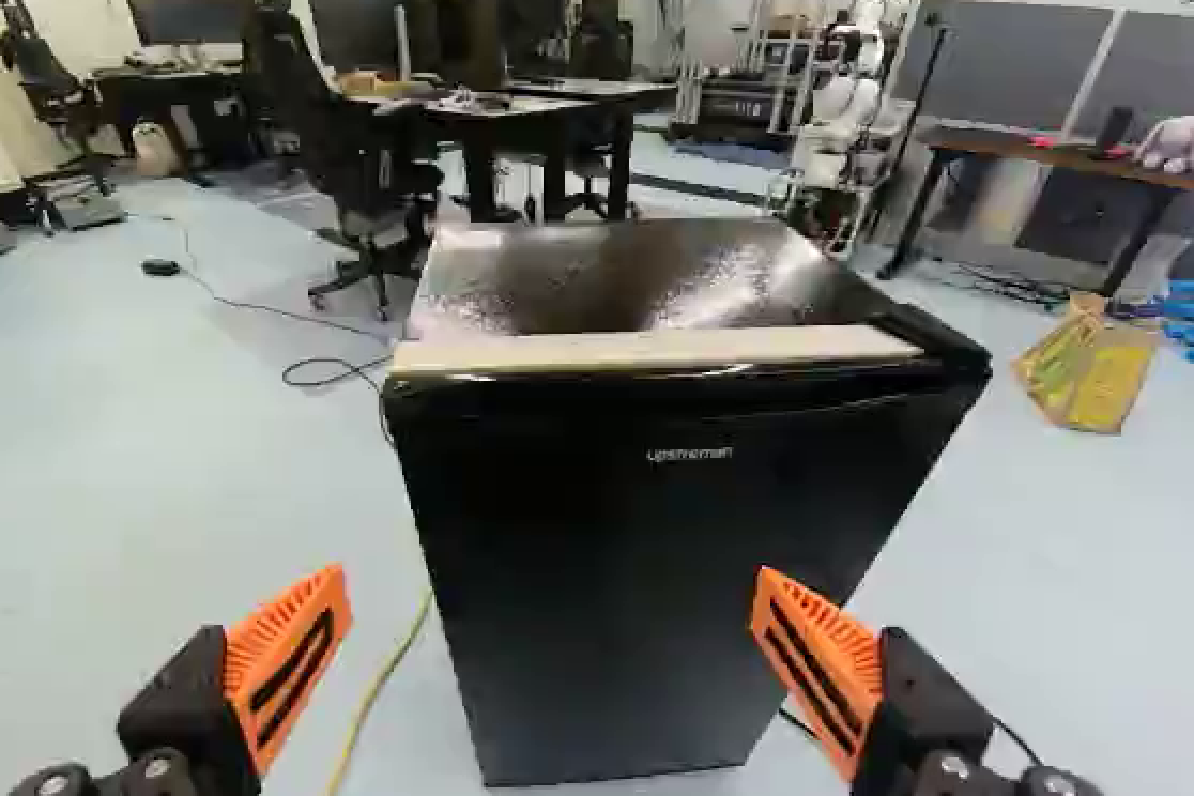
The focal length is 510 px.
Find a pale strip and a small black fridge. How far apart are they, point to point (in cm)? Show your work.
Pale strip: pixel (660, 347), depth ≈ 41.4 cm
Small black fridge: pixel (647, 598), depth ≈ 54.6 cm
Difference in the image plane ≈ 23.6 cm
Depth difference = 54.6 - 41.4 = 13.2 cm
Total distance = √(difference in the image plane² + depth difference²) = √(23.6² + 13.2²) = 27.0 cm
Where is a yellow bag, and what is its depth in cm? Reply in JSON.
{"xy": [1092, 364], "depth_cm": 167.6}
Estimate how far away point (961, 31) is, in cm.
221.3
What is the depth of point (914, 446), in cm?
43.0
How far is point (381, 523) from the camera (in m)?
1.353
